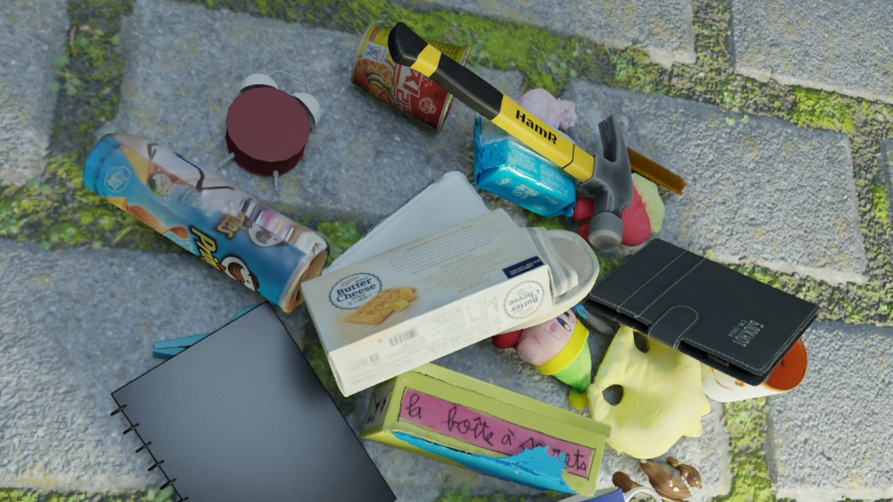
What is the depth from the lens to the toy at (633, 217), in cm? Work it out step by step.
Edge pixels: (573, 210), (664, 210)
Physical size across the line of sight ≈ 10.9 cm
Size in pixels = 664 - 573 = 91 px
Focal length ≈ 790 px
Depth = focal length × physical size / size in pixels = 790 × 10.9 / 91 = 94.6 cm
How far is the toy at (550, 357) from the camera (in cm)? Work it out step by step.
Edge pixels: (495, 336), (585, 408)
Physical size across the line of sight ≈ 12.6 cm
Size in pixels = √((585 - 495)² + (408 - 336)²) = 115 px
Depth = focal length × physical size / size in pixels = 790 × 12.6 / 115 = 86.6 cm
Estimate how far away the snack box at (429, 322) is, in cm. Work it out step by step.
Edge pixels: (320, 341), (538, 252)
Physical size across the line of sight ≈ 21.4 cm
Size in pixels = √((538 - 320)² + (341 - 252)²) = 235 px
Depth = focal length × physical size / size in pixels = 790 × 21.4 / 235 = 71.9 cm
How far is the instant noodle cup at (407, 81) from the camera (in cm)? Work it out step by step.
Edge pixels: (354, 63), (452, 97)
Physical size across the line of sight ≈ 11.5 cm
Size in pixels = √((452 - 354)² + (97 - 63)²) = 104 px
Depth = focal length × physical size / size in pixels = 790 × 11.5 / 104 = 87.4 cm
